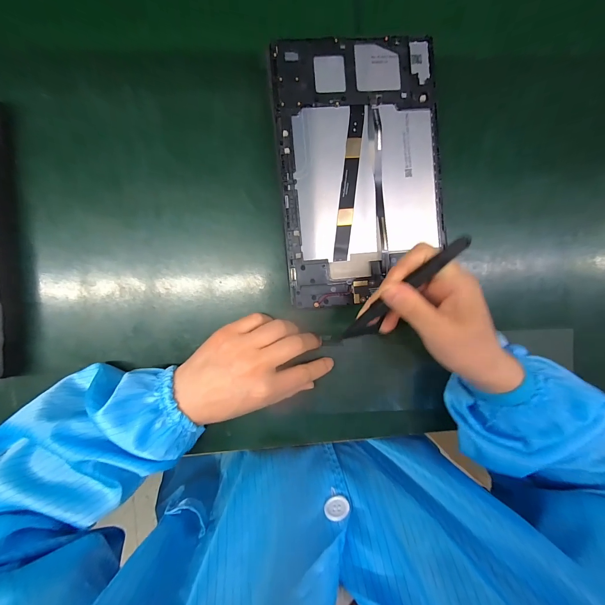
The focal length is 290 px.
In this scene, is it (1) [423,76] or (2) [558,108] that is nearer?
(1) [423,76]

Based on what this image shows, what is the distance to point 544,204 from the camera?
1.012 ft

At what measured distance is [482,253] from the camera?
31.2cm

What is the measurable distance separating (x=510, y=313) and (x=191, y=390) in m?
0.331

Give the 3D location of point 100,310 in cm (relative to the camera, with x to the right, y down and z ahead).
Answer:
(-19.6, 0.8, 28.3)

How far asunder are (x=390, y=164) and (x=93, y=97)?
0.284 m

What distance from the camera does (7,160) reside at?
10.34 inches

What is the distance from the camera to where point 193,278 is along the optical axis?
0.291m

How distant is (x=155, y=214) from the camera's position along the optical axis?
283 millimetres

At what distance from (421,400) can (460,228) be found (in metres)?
0.193

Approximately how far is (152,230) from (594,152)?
1.550 feet

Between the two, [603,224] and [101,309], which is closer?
[101,309]

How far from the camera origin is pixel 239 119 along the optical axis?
0.281 m

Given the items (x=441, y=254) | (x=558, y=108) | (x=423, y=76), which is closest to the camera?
(x=441, y=254)

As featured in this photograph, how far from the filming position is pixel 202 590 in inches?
6.81

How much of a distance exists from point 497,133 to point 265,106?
0.780ft

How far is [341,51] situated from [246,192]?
0.153 m

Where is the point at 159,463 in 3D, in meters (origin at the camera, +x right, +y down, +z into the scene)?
(-0.117, 0.132, 0.239)

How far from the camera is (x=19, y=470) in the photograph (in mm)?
222

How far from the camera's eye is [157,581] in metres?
0.192

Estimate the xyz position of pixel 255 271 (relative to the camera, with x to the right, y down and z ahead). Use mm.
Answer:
(-47, -31, 294)

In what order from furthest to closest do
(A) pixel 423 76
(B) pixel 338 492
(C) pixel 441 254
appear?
(A) pixel 423 76, (B) pixel 338 492, (C) pixel 441 254
